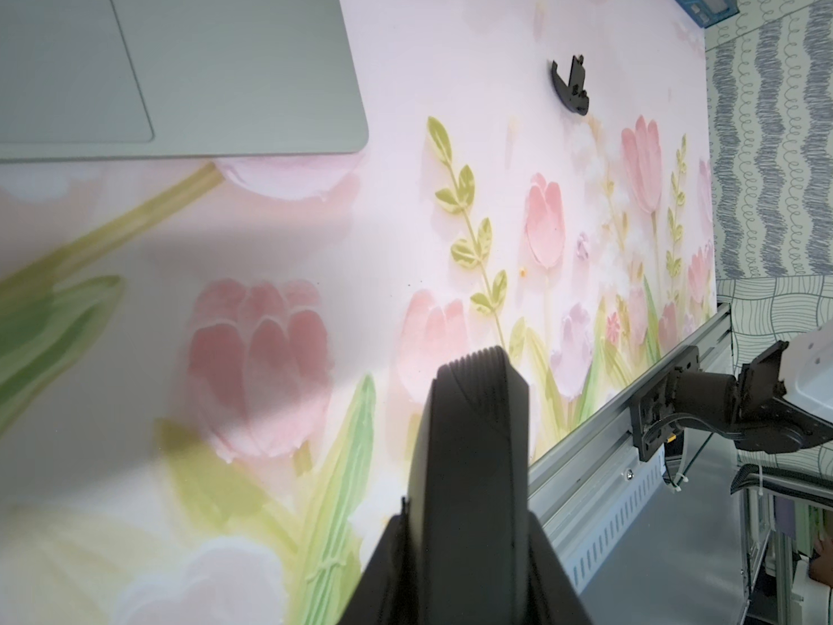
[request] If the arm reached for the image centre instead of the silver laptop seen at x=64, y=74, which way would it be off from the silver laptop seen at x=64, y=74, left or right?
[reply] right
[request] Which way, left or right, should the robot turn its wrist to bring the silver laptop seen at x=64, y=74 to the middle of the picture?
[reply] left
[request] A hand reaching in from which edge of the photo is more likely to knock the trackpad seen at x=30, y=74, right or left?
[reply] left
